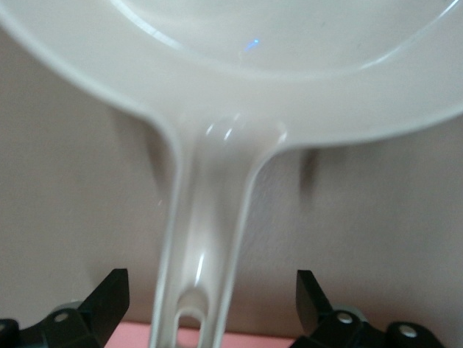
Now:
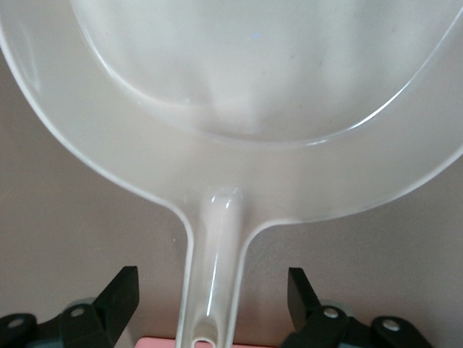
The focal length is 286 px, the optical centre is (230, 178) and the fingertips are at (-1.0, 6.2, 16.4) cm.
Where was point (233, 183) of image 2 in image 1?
[235, 108]
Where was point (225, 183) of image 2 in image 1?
[226, 108]
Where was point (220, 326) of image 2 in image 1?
[212, 298]
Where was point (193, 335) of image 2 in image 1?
[178, 306]
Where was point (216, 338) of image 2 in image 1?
[206, 312]
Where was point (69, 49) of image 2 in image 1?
out of view
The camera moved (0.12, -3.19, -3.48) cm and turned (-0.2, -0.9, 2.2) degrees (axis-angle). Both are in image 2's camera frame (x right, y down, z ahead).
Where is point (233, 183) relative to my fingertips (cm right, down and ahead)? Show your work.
Same point in image 1: (235, 108)
Lens distortion: small
Corrected for the turn = (235, 108) rotated by (0.2, 0.9, -2.2) degrees = (237, 107)
Shift in y = 107 - 183 = -76 px
Pixels from centre = 107 - 178 = -71 px
Depth = (focal length * move down - pixels from centre * move ahead) / shift = (286 * (-3.19) - (-71) * (-3.48)) / (-76) = (-912.34 - 247.08) / (-76) = -1159.42 / (-76) = 15.3 cm
Right of the camera = (x - centre x) * depth / focal length = (233 - 230) * 15.3 / 286 = 0.2 cm
Down from the camera = (y - centre y) * depth / focal length = (183 - 178) * 15.3 / 286 = 0.3 cm
Offset = (right, down, depth) - fingertips = (0.2, 0.3, 15.3) - (-1.0, 6.2, 16.4) = (1.2, -5.9, -1.1) cm
Between the fingers? no
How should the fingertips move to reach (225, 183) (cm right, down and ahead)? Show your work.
Same point in image 1: (226, 108)
Lens distortion: small
Corrected for the turn = (226, 108) rotated by (0.2, 0.9, -2.2) degrees = (228, 107)
Shift in y = 107 - 183 = -76 px
Pixels from centre = 107 - 178 = -71 px
Depth = (focal length * move down - pixels from centre * move ahead) / shift = (286 * (-3.19) - (-71) * (-3.48)) / (-76) = (-912.34 - 247.08) / (-76) = -1159.42 / (-76) = 15.3 cm
Right of the camera = (x - centre x) * depth / focal length = (225 - 230) * 15.3 / 286 = -0.3 cm
Down from the camera = (y - centre y) * depth / focal length = (183 - 178) * 15.3 / 286 = 0.3 cm
Offset = (right, down, depth) - fingertips = (-0.3, 0.3, 15.3) - (-1.0, 6.2, 16.4) = (0.7, -5.9, -1.1) cm
Between the fingers? no
